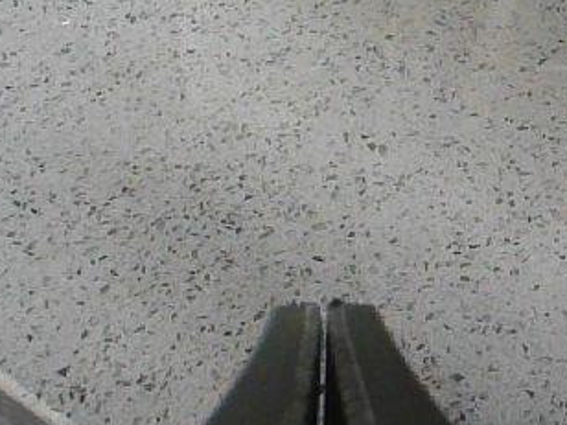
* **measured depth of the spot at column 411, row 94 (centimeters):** 29
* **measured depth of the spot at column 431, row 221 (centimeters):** 26
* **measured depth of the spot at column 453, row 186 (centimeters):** 27
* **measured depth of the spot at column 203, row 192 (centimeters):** 27
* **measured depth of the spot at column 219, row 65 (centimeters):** 30
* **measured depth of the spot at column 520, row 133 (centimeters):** 28
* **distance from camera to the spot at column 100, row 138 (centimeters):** 28
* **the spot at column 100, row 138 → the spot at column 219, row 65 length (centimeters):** 5
